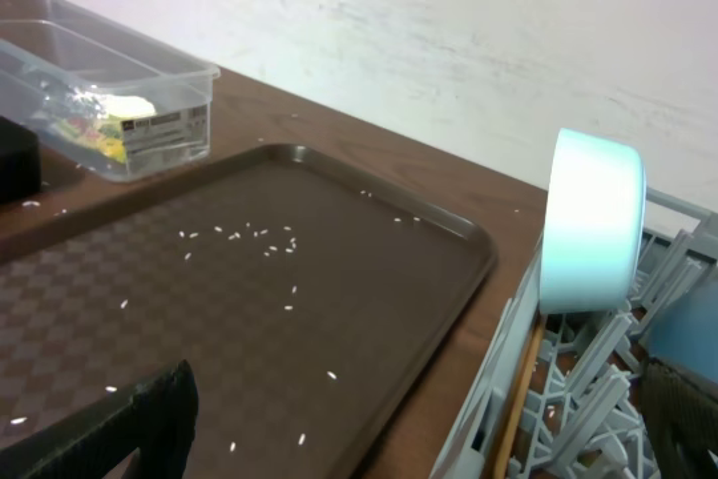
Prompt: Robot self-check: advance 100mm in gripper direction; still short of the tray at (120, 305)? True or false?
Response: true

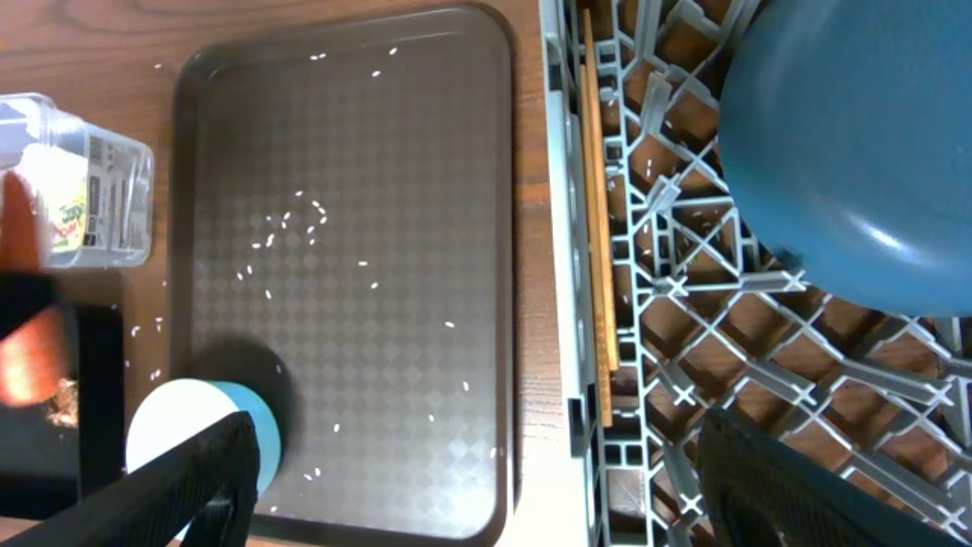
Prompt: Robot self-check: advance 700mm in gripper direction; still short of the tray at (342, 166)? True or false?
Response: false

